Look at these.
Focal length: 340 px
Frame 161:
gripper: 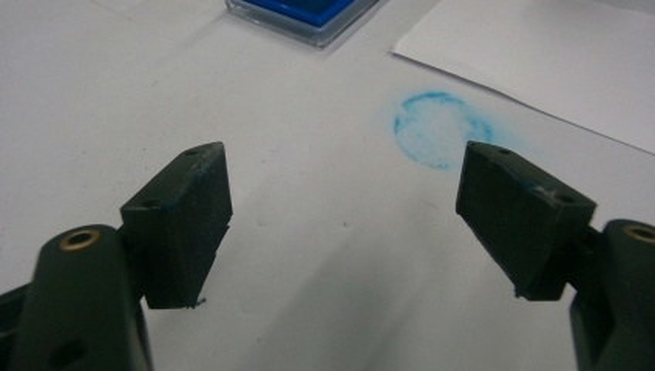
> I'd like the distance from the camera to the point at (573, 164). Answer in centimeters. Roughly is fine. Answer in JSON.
{"value_cm": 15}
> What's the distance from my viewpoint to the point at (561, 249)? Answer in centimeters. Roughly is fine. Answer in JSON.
{"value_cm": 7}
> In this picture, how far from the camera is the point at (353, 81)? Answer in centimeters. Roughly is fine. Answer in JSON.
{"value_cm": 19}
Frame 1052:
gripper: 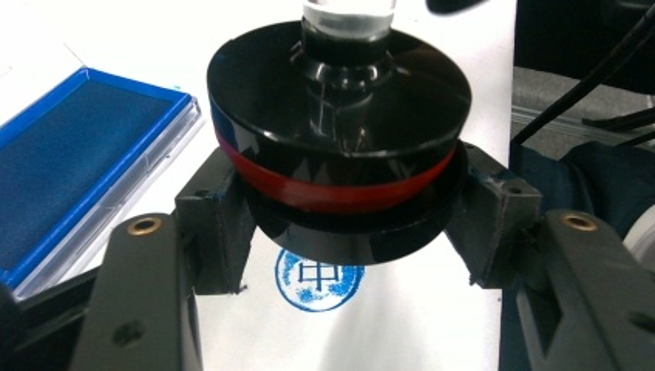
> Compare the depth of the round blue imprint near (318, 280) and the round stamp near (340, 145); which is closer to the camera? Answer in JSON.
{"value": "round stamp"}
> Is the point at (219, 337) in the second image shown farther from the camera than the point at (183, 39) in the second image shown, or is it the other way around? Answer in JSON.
{"value": "point at (183, 39) in the second image shown"}
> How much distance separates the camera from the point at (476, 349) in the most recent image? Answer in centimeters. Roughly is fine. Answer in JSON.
{"value_cm": 14}
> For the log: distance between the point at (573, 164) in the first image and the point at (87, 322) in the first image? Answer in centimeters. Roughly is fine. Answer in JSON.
{"value_cm": 18}
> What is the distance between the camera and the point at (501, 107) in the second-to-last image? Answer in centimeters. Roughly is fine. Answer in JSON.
{"value_cm": 17}
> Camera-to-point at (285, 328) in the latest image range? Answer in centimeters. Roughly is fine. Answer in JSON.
{"value_cm": 14}
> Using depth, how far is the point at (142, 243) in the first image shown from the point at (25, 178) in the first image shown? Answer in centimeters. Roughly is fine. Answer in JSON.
{"value_cm": 15}
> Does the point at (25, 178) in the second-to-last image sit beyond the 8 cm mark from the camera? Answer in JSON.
{"value": true}
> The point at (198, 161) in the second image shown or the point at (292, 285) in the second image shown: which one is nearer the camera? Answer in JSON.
{"value": "point at (292, 285) in the second image shown"}
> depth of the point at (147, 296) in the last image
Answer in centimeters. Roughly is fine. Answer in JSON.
{"value_cm": 5}
